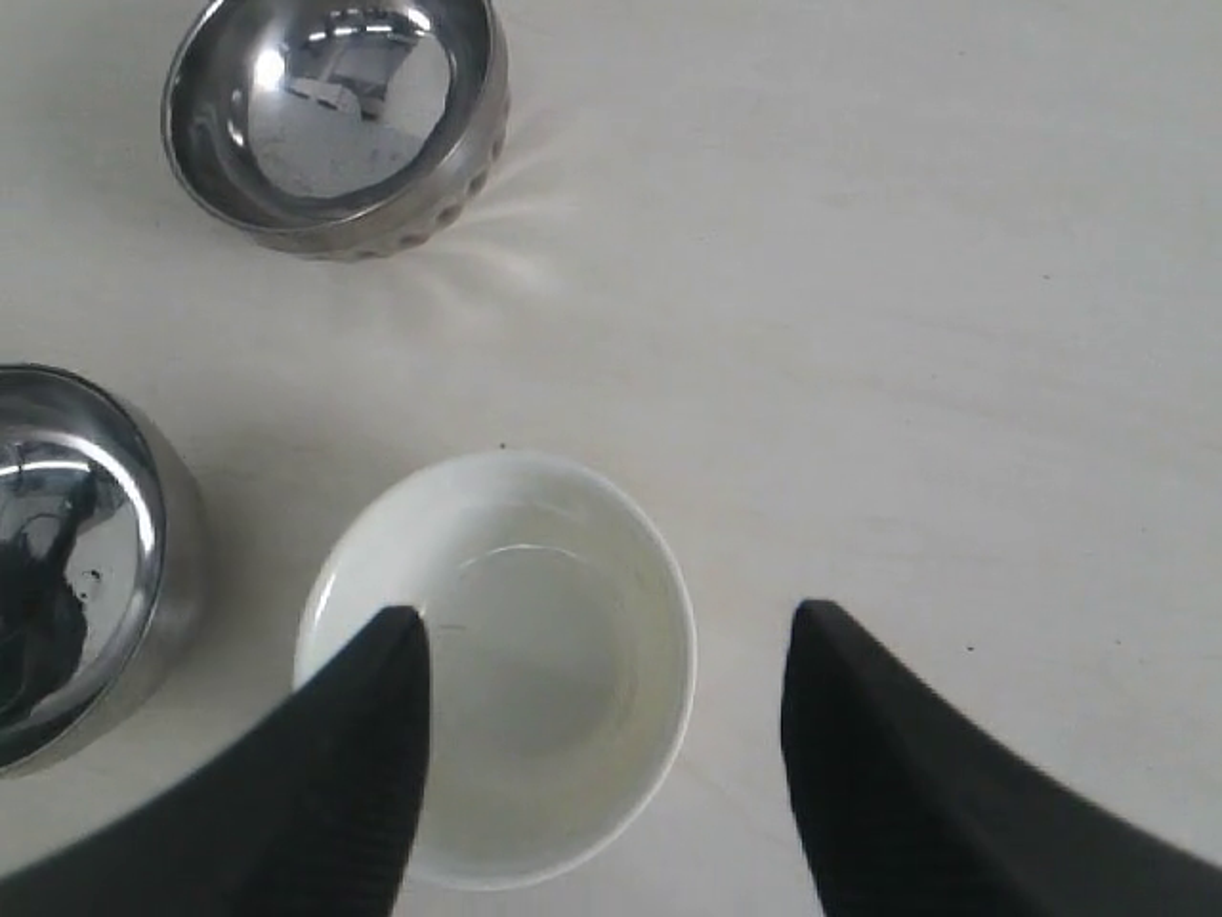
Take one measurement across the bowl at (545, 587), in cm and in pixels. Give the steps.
Physical span ≈ 12.5 cm
Edge pixels: (402, 481), (614, 838)
Apparent span = √((614 - 402)² + (838 - 481)²) = 415 px
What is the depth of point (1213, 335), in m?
0.315
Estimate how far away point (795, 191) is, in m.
0.368
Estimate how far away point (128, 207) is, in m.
0.446
